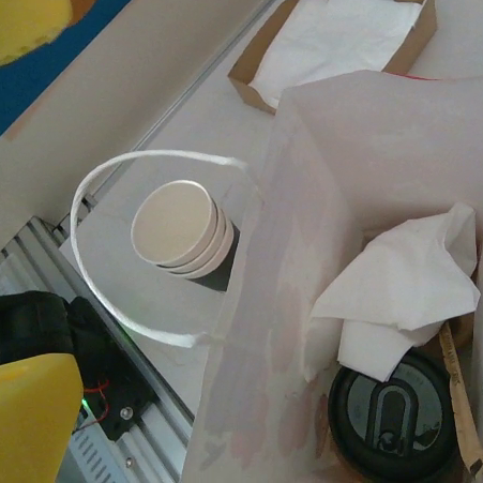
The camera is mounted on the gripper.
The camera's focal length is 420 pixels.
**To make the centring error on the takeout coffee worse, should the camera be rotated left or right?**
Left

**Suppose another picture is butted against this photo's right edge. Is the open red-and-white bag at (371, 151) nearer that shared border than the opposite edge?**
Yes

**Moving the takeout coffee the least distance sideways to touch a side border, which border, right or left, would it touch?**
Right

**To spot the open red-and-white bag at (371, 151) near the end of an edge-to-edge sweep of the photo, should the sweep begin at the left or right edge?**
Left

